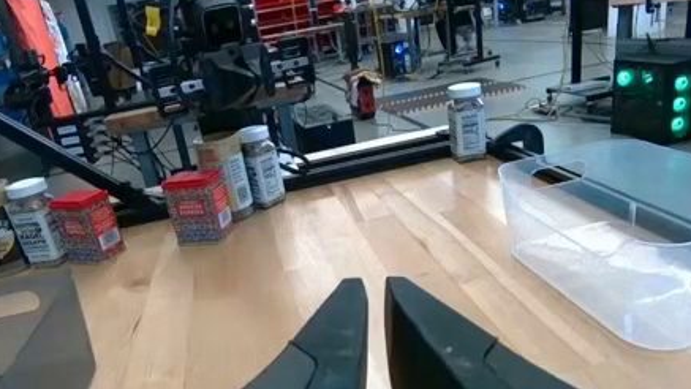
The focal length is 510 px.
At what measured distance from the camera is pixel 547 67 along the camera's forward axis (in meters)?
4.897

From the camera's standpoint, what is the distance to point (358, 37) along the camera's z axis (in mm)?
5081

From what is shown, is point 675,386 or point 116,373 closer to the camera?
point 675,386

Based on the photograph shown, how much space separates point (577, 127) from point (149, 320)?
3701mm

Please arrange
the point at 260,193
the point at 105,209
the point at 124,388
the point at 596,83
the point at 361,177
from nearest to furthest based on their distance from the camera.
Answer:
the point at 124,388, the point at 105,209, the point at 260,193, the point at 361,177, the point at 596,83

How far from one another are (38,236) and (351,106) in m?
3.949

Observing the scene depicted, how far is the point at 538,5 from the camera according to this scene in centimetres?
520.2

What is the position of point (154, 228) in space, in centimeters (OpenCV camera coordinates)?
(-26.6, 4.7, 69.8)

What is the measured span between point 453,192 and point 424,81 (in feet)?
15.236

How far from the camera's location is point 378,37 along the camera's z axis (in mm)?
4994

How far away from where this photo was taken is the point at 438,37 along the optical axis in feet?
17.633

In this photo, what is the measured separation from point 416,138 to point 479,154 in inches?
5.11

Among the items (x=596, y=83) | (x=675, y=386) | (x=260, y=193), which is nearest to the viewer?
(x=675, y=386)

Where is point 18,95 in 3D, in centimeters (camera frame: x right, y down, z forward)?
(-142.8, -43.1, 217.3)

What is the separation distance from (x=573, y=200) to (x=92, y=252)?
21.69 inches

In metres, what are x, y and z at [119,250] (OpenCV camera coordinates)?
(-0.286, 0.071, 0.632)

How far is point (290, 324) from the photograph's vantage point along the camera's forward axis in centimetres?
42.4

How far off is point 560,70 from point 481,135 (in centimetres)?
445.7

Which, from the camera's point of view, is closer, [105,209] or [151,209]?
[105,209]

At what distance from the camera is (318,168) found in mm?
793

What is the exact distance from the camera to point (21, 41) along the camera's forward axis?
2441 millimetres

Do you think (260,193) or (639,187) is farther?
(260,193)

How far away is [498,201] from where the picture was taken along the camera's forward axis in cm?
61.0
